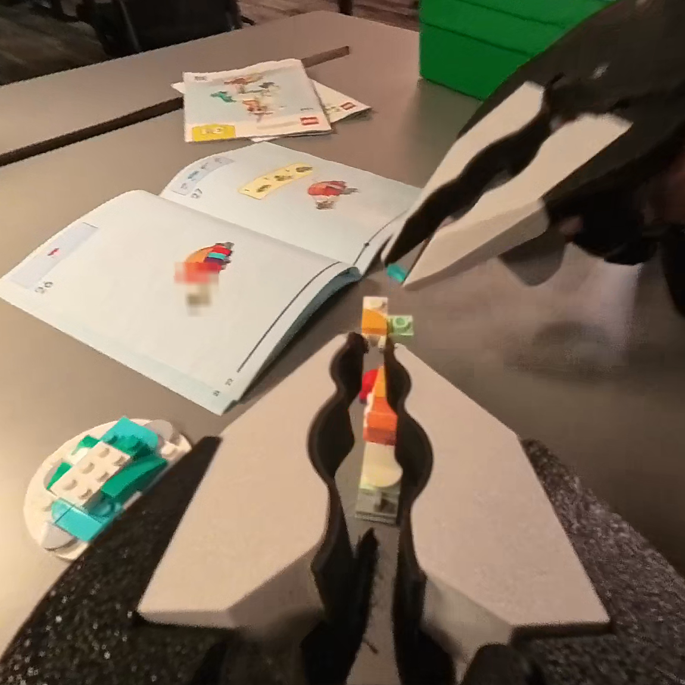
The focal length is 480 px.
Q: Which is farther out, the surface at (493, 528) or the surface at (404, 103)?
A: The surface at (404, 103).
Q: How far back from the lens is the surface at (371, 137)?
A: About 18.0 inches.
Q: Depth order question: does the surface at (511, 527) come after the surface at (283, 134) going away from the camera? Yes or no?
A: No.
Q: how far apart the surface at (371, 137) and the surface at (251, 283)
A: About 9.9 inches.
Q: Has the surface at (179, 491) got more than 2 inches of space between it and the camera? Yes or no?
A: Yes.
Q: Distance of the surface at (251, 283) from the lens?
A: About 10.6 inches.
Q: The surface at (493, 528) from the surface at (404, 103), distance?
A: About 20.7 inches.
